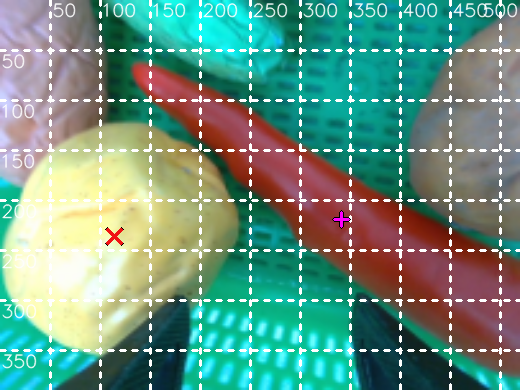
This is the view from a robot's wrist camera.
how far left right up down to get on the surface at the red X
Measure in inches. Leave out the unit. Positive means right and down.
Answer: [-1.6, -1.1]
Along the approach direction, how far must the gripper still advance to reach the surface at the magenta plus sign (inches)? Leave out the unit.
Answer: 1.0
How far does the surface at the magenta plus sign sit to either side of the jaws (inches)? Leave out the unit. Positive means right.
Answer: 1.0
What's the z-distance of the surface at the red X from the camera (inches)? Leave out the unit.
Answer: 3.2
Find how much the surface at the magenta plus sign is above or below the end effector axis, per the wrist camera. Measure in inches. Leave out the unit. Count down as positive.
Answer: -0.7
